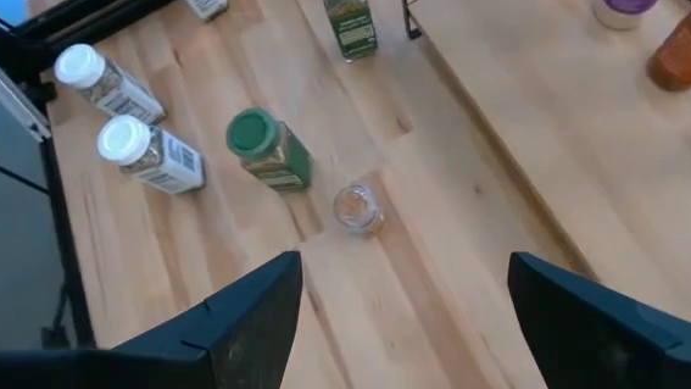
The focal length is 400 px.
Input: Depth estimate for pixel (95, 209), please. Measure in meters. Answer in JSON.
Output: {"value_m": 0.485}
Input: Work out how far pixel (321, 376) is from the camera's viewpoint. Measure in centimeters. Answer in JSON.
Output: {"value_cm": 36.8}
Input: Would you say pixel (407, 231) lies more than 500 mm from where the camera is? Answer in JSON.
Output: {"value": false}
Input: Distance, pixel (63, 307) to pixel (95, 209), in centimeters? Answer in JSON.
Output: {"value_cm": 11.4}
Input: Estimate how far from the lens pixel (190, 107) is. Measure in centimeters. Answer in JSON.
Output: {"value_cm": 49.7}
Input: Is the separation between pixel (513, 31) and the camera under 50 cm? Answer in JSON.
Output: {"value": true}
